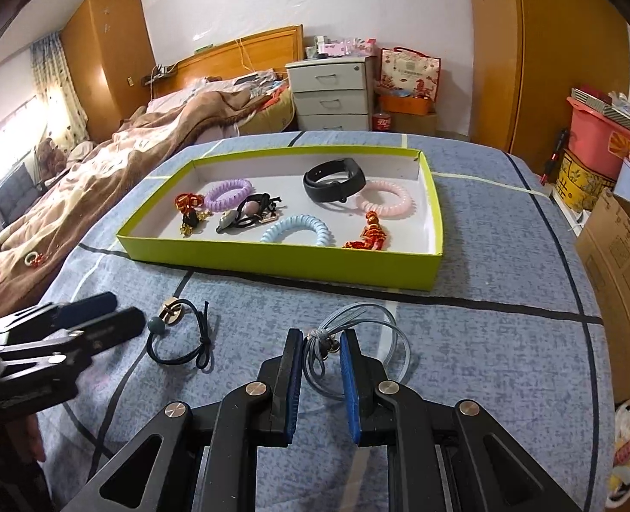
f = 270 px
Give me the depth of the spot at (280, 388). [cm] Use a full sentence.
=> Seen from the camera, the spot at (280, 388) lies at a depth of 7.5 cm.
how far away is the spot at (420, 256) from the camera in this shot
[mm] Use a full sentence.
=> The camera sees the spot at (420, 256) at a depth of 136 mm.
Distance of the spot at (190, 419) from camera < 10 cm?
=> yes
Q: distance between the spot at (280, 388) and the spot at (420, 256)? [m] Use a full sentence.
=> A straight line from the spot at (280, 388) to the spot at (420, 256) would be 0.101 m long.
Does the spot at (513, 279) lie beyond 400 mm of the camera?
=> no
